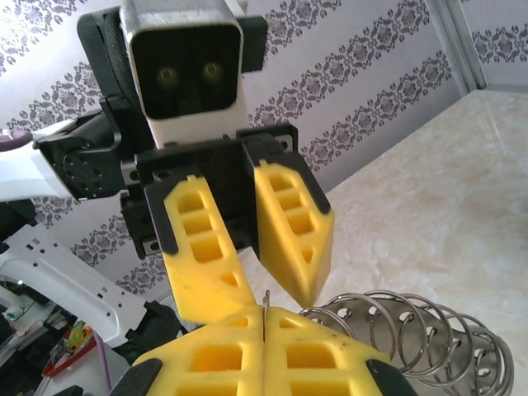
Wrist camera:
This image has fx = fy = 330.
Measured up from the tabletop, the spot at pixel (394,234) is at 0.0 cm.
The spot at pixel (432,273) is 0.0 cm above the tabletop.
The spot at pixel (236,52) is 34.8 cm above the tabletop.
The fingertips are 28.6 cm off the tabletop.
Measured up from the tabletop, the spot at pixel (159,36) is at 36.8 cm.
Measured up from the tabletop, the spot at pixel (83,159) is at 35.4 cm.
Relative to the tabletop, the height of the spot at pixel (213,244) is 29.8 cm.
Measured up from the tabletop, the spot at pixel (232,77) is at 34.1 cm.
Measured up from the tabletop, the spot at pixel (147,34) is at 37.1 cm.
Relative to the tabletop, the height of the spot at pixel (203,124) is 33.1 cm.
